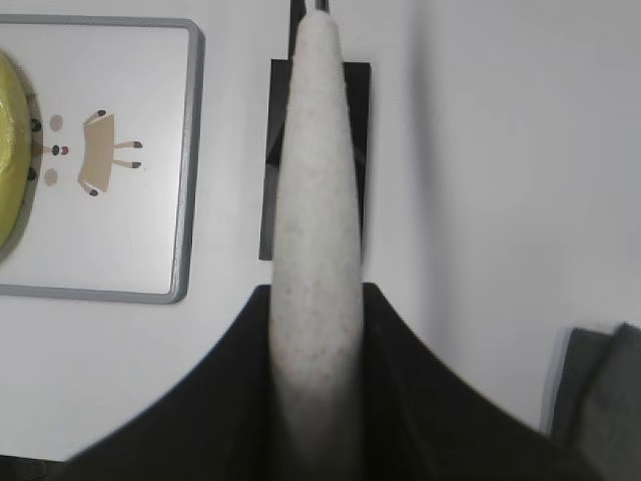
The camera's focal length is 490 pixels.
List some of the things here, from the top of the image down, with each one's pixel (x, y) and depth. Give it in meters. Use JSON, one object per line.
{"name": "yellow bowl", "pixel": [15, 134], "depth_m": 0.360}
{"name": "white cutting board", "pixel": [85, 223], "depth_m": 0.378}

